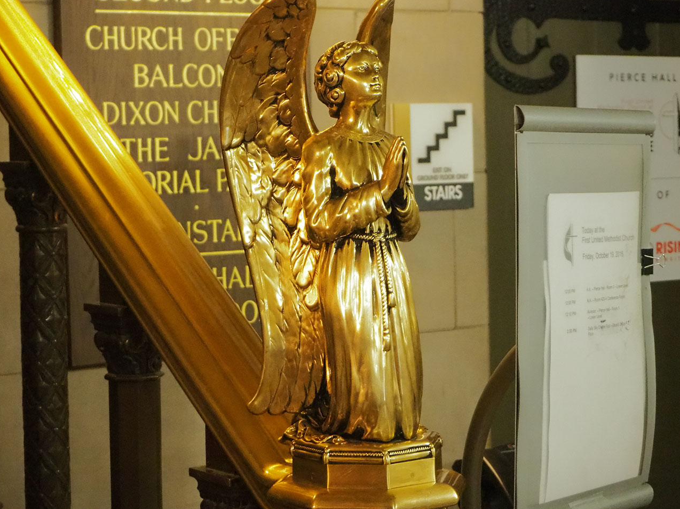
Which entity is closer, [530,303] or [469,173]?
[530,303]

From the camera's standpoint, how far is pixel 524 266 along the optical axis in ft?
4.83

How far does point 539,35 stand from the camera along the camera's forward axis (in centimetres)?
390

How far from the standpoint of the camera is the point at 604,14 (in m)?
4.06

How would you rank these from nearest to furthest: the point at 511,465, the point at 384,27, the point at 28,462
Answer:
the point at 384,27 < the point at 28,462 < the point at 511,465

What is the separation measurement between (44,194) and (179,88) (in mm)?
1636

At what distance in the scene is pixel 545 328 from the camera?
151 centimetres

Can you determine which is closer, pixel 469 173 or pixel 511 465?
pixel 511 465

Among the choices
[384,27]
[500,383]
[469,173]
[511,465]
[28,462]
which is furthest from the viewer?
[469,173]

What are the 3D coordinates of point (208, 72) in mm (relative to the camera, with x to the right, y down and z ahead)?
(-427, -595, 3019)

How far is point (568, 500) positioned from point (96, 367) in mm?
1753

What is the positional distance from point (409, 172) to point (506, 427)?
3.03m

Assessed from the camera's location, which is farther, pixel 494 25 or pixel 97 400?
pixel 494 25

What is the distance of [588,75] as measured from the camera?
3953mm

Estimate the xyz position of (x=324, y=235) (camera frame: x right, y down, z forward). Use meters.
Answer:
(-0.01, -0.02, 0.87)

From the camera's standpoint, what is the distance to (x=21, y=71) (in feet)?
4.23

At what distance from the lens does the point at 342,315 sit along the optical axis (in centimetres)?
83

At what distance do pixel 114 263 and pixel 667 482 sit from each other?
12.7 ft

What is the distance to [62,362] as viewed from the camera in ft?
4.88

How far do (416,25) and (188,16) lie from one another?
838mm

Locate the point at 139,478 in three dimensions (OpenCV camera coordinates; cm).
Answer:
(-24, 27, 111)

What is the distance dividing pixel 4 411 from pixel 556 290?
6.28 feet

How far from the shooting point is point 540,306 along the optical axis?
4.91ft
